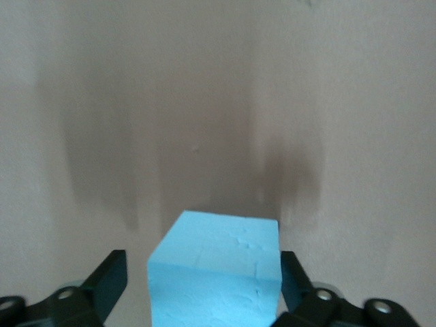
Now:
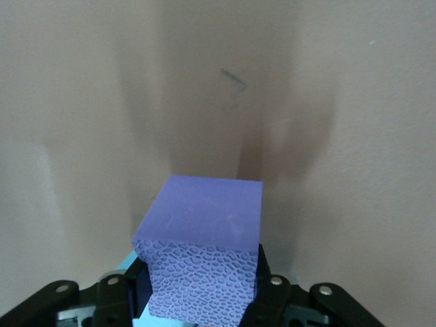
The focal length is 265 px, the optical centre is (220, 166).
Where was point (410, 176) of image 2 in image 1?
out of view
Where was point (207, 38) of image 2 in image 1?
out of view
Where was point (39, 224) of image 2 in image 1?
[14, 216]
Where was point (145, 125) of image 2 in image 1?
[194, 37]
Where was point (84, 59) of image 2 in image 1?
out of view
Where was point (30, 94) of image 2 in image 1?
[19, 10]
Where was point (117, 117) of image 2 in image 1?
[152, 31]
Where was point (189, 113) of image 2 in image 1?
[260, 13]
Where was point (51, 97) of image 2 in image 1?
[53, 11]
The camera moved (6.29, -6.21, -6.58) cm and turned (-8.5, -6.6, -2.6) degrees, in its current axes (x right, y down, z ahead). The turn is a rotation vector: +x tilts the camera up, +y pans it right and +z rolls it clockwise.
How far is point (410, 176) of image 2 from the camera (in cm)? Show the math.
Same point in image 1: out of view, so can't triangulate
Depth by eye: about 16.2 cm
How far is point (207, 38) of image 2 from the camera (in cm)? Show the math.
Same point in image 1: out of view, so can't triangulate
Depth by eye: about 16.7 cm
